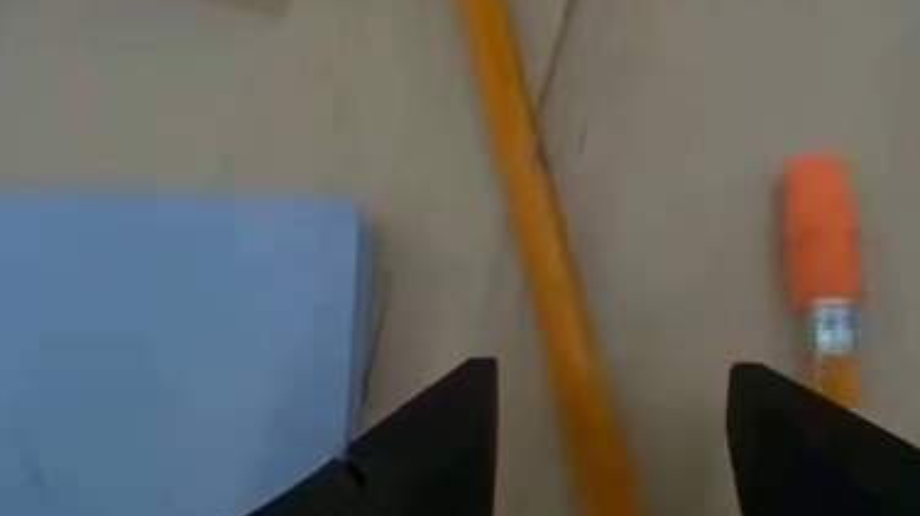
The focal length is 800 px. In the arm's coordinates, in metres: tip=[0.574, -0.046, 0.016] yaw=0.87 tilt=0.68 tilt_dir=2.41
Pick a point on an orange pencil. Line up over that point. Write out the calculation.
Orange pencil: at (529, 250)
Going straight down, the gripper lands at: (621, 416)
Gap right in the picture ≈ -0.014 m
Gap up in the picture ≈ 0.025 m
Picture right, in the arm's axes = (cos(yaw), sin(yaw)) = (cos(0.87), sin(0.87)) = (0.645, 0.764)
Picture up, in the arm's axes = (-sin(yaw), cos(yaw)) = (-0.764, 0.645)
Move = gap right × picture right + gap up × picture up = -0.014 × (0.645, 0.764) + 0.025 × (-0.764, 0.645) = (-0.028, 0.005) m
Goal = tip + move = (0.574, -0.046) + (-0.028, 0.005) = (0.546, -0.041) m
Length of the move = √((-0.028)² + 0.005²) = 0.028 m
Lined up already (within 0.02 m)? 0.028 ≥ 0.02, so no
